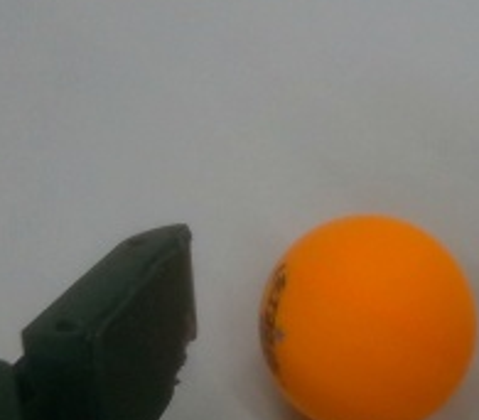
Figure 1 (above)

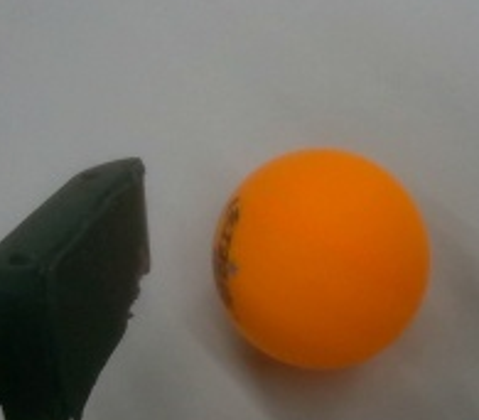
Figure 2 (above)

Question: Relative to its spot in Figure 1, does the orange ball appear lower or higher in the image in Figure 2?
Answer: higher

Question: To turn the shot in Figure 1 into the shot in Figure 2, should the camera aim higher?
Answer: no

